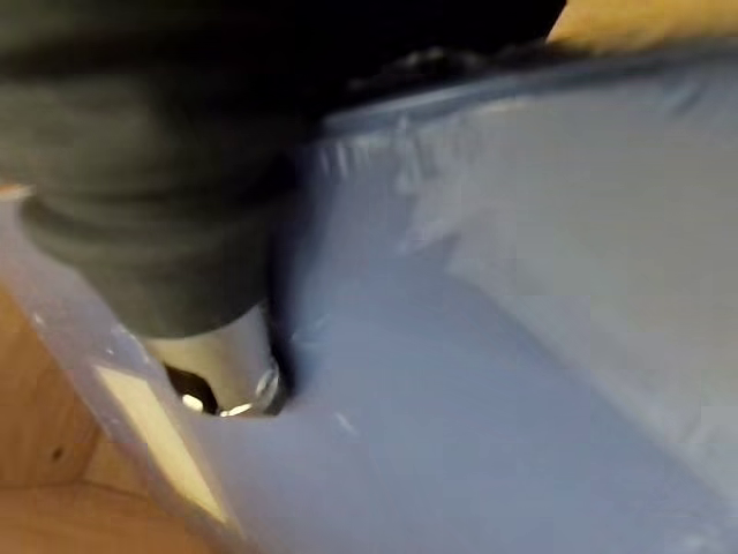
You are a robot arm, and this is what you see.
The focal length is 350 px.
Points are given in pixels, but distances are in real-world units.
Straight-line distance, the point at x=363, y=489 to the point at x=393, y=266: 7.5 cm.
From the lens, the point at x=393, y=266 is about 6.3 cm away.
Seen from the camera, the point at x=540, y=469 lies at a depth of 7.0 cm.
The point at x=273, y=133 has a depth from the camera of 5.7 cm.
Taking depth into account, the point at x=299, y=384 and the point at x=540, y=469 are 5.8 cm apart.
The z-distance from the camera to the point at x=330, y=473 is 10.8 cm.
